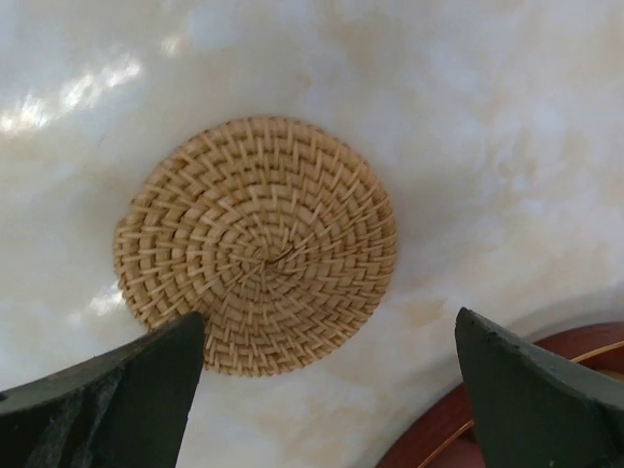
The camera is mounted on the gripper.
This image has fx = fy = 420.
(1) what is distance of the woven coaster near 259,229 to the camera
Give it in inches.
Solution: The camera is 5.7 in from the woven coaster near 259,229.
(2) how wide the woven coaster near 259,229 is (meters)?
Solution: Close to 0.095 m.
